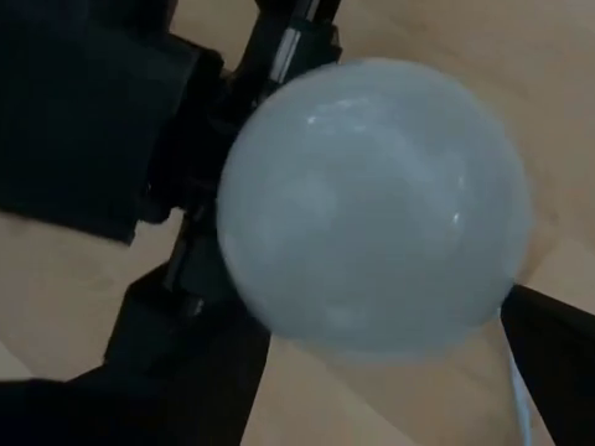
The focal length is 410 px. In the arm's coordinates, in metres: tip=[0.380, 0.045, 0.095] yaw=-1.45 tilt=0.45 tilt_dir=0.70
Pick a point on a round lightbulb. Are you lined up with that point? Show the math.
Round lightbulb: pixel (374, 217)
Where the gripper would land: (387, 293)
Gap right in the picture ~ 0.002 m
Gap up in the picture ~ 0.019 m
Picture right, in the arm's axes = (cos(yaw), sin(yaw)) = (cos(-1.45), sin(-1.45)) = (0.121, -0.993)
Picture up, in the arm's axes = (-sin(yaw), cos(yaw)) = (0.993, 0.121)
Move = gap right * picture right + gap up * picture up = 0.002 * (0.121, -0.993) + 0.019 * (0.993, 0.121) = (0.019, 0.000) m
Target = tip + move = (0.380, 0.045) + (0.019, 0.000) = (0.399, 0.045) m
Distance to move = sqrt(0.019**2 + 0.000**2) = 0.019 m
Lined up (within 0.02 m)? 0.019 < 0.02, so yes
